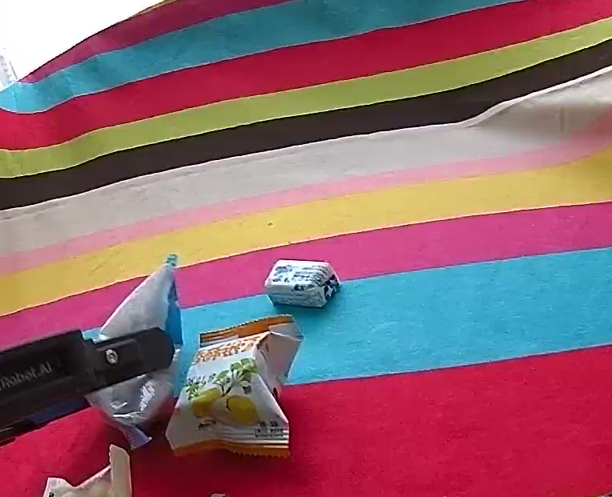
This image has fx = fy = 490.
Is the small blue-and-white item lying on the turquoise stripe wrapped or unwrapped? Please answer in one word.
Wrapped
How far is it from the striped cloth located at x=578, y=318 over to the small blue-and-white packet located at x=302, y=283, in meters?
0.134
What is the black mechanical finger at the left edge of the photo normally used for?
Gripping objects
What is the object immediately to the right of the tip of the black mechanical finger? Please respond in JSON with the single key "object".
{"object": "orange-and-white packet"}
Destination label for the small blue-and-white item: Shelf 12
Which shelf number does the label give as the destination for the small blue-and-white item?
Shelf 12
